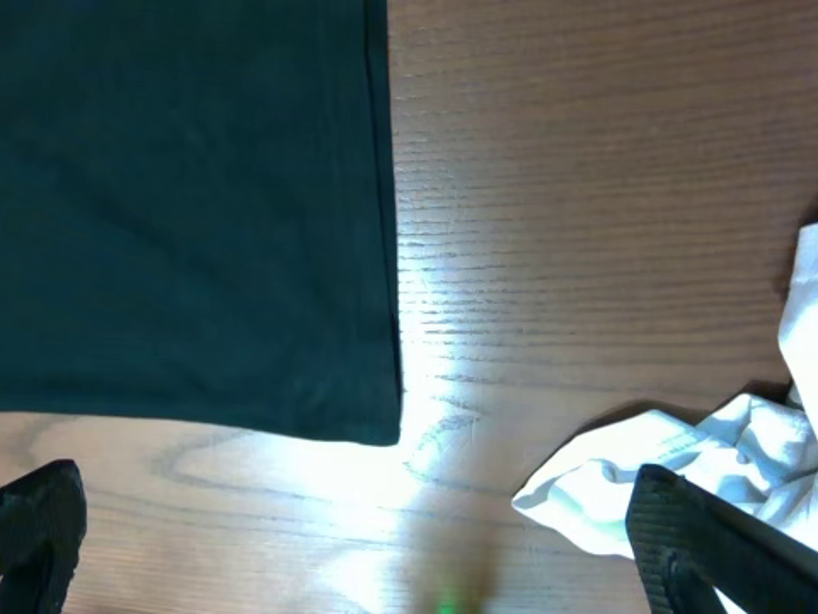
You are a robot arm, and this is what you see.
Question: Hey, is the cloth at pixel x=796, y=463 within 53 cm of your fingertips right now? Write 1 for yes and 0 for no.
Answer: 1

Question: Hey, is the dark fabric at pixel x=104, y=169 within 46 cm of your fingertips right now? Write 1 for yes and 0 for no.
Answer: 1

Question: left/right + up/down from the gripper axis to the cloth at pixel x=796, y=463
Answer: right 18.3 cm, then down 8.3 cm

